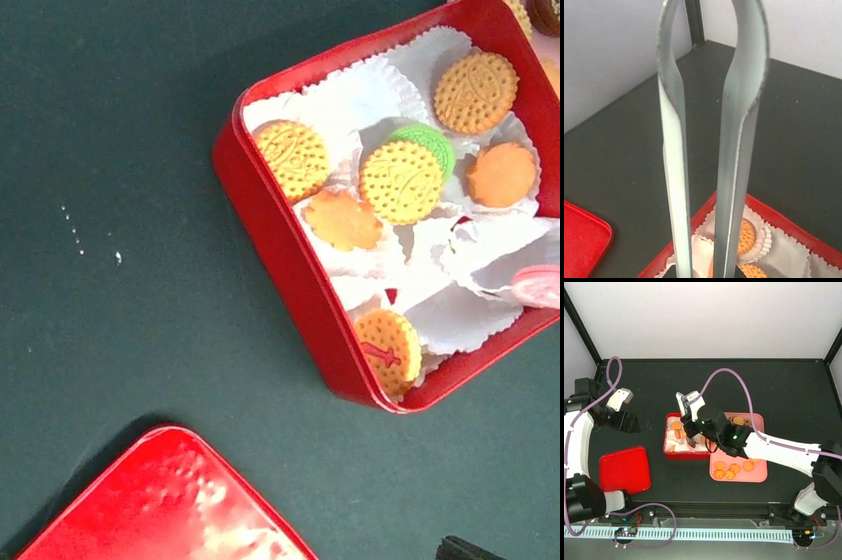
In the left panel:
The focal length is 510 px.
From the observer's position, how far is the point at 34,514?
0.809 ft

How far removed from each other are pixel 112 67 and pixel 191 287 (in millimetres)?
137

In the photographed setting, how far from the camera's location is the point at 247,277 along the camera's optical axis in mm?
298

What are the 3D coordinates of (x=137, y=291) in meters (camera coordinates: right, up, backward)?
(-0.080, -0.006, -0.277)

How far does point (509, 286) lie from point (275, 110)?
174mm

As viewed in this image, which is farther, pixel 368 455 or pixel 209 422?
pixel 368 455

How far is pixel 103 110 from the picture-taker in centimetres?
28.2

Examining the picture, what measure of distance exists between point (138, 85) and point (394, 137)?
15.5 centimetres

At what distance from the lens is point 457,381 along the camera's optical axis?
0.883 feet

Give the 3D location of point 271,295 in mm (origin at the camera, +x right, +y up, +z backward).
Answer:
(-6, -9, -301)

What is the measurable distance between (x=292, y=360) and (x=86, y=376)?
0.384 ft

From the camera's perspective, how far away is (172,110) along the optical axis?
0.296 m

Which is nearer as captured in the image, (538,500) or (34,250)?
(34,250)

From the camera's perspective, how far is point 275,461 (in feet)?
0.954

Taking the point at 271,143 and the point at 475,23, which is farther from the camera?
the point at 475,23

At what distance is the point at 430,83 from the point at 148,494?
301 millimetres

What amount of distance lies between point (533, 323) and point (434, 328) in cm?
5.1

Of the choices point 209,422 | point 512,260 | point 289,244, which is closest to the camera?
point 289,244

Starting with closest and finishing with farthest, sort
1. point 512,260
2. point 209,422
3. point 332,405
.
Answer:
point 209,422 < point 332,405 < point 512,260

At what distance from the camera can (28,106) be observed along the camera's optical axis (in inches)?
10.59

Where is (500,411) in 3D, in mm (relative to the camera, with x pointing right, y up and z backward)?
(138, -84, -341)

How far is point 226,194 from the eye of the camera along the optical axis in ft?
0.983

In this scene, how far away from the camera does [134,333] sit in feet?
0.898
